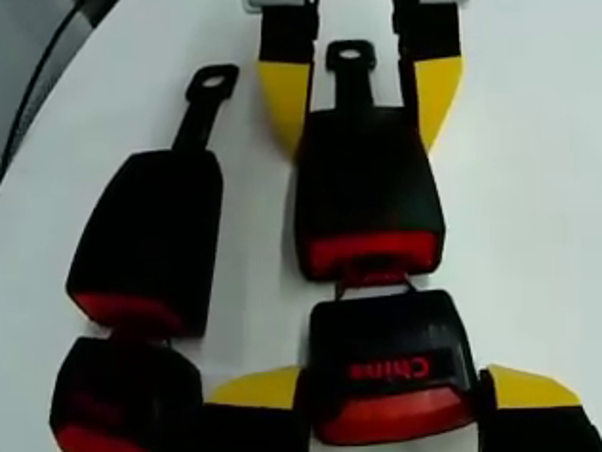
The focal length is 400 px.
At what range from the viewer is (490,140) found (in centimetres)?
18.4

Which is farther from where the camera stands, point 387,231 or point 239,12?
point 239,12

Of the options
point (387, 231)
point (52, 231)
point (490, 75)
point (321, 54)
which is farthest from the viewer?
point (321, 54)

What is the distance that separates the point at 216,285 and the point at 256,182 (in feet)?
0.172

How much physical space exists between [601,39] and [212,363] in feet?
1.115

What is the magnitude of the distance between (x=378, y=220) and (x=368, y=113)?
0.187ft

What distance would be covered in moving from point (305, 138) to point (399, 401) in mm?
108

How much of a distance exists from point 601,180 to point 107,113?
0.941ft

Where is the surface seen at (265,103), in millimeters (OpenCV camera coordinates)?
(-21, -66, 214)

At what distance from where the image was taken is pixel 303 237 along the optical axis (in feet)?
0.448

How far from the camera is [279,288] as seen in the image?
0.519 feet

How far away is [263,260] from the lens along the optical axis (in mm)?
165

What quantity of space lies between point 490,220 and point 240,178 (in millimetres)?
115

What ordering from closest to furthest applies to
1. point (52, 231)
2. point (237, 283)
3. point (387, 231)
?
point (387, 231)
point (237, 283)
point (52, 231)

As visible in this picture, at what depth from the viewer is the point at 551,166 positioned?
17.2 cm

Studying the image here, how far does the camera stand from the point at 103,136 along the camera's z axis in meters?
0.217

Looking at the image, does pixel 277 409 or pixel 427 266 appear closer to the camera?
pixel 277 409

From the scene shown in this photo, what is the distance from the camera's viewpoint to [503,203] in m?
0.165

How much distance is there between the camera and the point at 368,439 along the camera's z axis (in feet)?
0.355

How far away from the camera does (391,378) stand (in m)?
0.107

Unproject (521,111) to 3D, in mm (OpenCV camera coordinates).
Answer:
(121, -62, 193)

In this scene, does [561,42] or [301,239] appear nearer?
[301,239]

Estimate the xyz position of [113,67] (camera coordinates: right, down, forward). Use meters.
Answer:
(-0.141, -0.106, 0.254)
